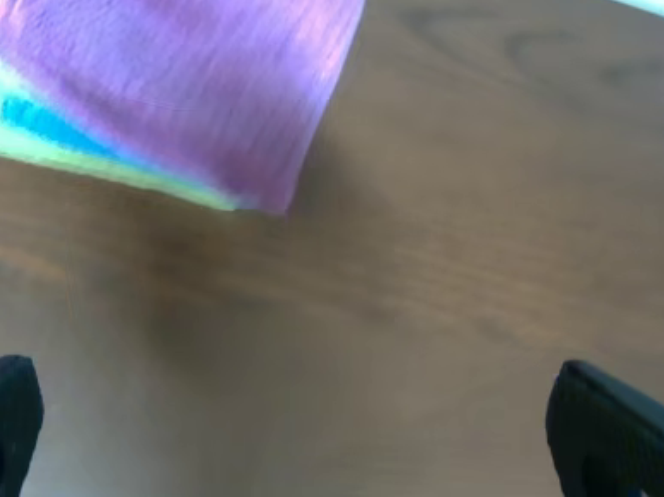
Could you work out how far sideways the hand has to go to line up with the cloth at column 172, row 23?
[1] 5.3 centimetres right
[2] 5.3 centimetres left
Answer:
[2]
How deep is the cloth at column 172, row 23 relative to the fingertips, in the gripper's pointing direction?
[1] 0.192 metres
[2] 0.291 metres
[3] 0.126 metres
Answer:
[1]
